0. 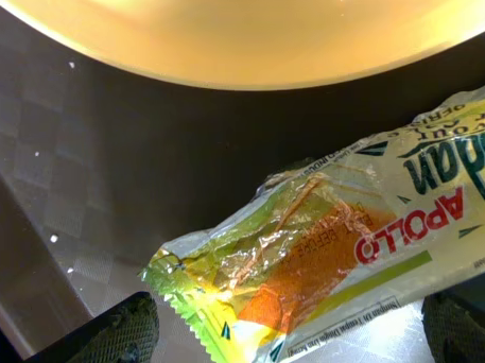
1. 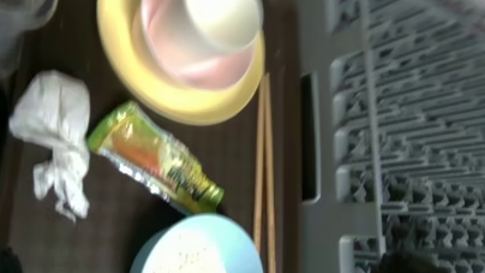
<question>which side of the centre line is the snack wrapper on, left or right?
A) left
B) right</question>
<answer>A</answer>
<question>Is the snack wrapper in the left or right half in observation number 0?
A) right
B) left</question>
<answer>A</answer>
